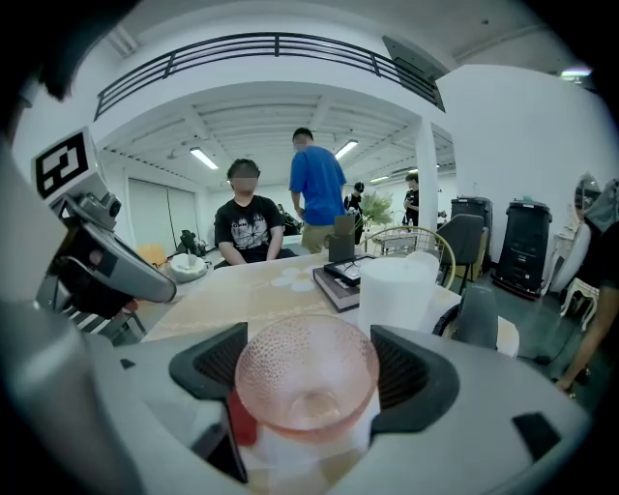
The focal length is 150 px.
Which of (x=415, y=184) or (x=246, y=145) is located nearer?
(x=415, y=184)

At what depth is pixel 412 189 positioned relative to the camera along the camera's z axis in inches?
84.71

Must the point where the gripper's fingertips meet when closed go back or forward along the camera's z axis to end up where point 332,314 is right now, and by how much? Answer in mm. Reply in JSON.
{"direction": "forward", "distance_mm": 138}

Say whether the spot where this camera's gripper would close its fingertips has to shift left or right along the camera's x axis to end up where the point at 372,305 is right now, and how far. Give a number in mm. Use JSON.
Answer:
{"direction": "right", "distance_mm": 81}

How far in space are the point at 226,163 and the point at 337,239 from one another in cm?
425.7

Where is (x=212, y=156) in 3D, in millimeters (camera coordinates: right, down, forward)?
(-2246, -2180, 2618)

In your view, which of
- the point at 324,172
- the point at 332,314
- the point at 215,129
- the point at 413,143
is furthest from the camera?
the point at 413,143

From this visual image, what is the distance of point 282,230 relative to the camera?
1011 millimetres

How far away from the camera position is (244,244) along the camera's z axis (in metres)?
0.892

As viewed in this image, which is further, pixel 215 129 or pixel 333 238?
pixel 215 129

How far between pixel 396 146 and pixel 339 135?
1.536m

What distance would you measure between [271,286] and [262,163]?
4.548 metres

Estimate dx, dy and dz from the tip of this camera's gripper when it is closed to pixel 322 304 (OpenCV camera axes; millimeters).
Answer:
(31, 51, 171)

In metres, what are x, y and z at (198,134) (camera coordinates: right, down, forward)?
(-1.837, -1.917, 1.662)

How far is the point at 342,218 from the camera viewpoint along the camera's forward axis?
51.2 cm

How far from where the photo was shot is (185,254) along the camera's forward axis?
2845 millimetres

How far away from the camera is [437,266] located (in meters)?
0.159

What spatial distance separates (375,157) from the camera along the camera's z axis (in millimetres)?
3698

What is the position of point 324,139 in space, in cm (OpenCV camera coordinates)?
(31.9, -255.8, 285.9)

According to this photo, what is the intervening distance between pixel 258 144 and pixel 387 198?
346.5 centimetres

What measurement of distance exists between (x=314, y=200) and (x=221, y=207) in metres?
0.684

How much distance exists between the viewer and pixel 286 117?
1.944 m

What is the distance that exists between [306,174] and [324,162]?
17.7cm

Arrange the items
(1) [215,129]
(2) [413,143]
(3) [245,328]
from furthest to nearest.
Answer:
(2) [413,143] > (1) [215,129] > (3) [245,328]

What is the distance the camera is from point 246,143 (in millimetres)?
2568

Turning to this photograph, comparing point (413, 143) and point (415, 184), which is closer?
point (415, 184)

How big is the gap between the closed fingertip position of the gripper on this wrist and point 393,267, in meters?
0.131
